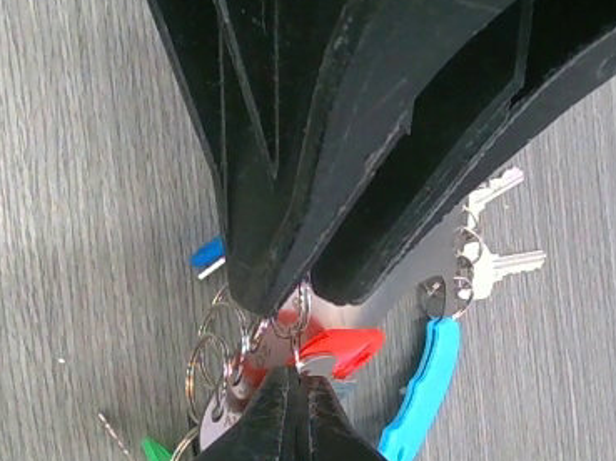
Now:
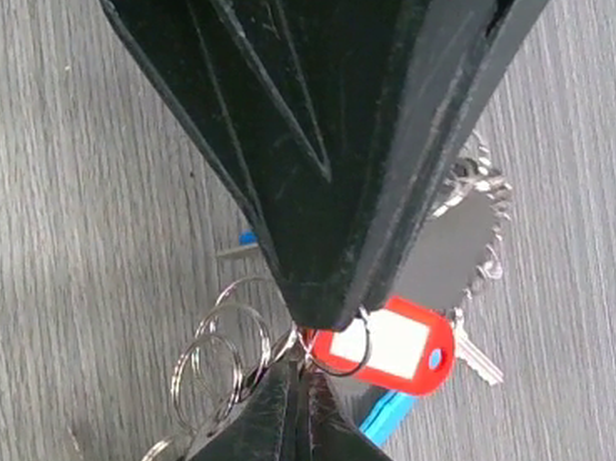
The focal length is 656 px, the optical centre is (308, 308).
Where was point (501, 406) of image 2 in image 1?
[524, 337]
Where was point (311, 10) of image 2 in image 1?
moved
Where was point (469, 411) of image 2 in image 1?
[492, 339]
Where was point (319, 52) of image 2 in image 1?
moved
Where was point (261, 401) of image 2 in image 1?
on the gripper
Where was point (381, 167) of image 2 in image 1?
moved
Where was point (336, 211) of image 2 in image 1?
moved
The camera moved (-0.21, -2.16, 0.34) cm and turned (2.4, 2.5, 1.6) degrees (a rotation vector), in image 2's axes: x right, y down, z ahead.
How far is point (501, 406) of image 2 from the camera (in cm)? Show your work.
Match in image 1: (524, 337)
Lens distortion: small
Without the rotation = (524, 337) rotated by (-2.4, -2.5, -1.6) degrees = (494, 358)
Parallax in y = 358 − 406 = -48 px
Pixels from centre = 358 − 308 = 50 px
Depth = (focal length × move down − pixels from centre × move ahead) / parallax = (656 × (-2.16) − 50 × 0.34) / (-48) = (-1416.96 − 17) / (-48) = -1433.96 / (-48) = 29.9 cm
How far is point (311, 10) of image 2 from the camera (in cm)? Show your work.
Match in image 1: it moved, so can't triangulate
Depth ≈ 9.0 cm
